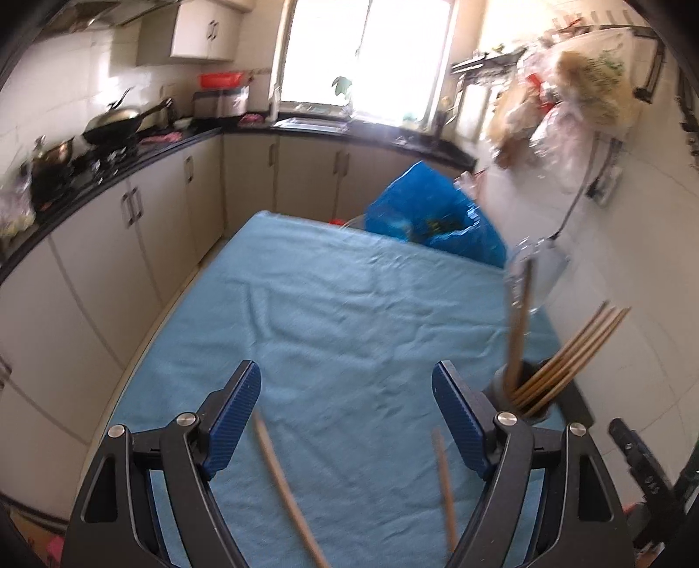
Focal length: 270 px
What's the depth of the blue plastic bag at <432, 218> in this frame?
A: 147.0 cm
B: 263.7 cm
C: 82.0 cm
C

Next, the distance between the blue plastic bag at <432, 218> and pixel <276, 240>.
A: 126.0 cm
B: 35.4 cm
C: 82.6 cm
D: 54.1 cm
D

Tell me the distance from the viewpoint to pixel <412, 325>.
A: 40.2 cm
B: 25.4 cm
A

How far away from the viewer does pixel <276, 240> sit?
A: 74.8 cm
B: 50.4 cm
B

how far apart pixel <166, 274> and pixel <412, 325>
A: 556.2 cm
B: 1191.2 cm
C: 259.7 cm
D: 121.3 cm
D

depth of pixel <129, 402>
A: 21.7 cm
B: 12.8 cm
A

